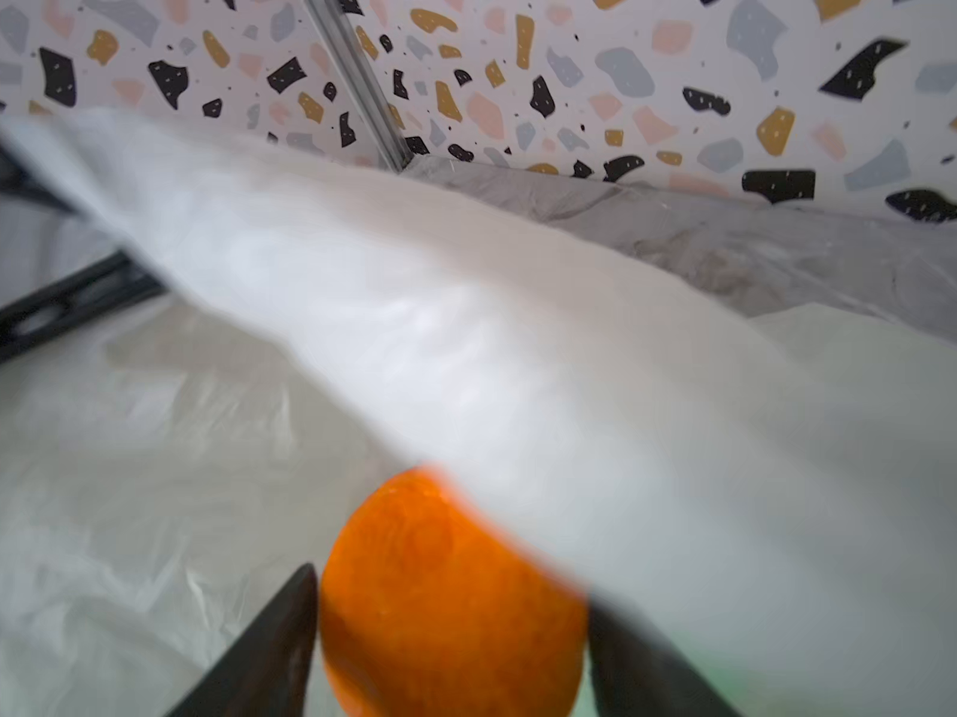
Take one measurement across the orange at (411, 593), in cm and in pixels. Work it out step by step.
Actual size ≈ 5.0 cm
Endpoints: (320, 593), (577, 593)
Apparent size = 577 − 320 = 257 px
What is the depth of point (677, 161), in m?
0.41
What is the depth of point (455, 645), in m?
0.07
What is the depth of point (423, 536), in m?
0.08
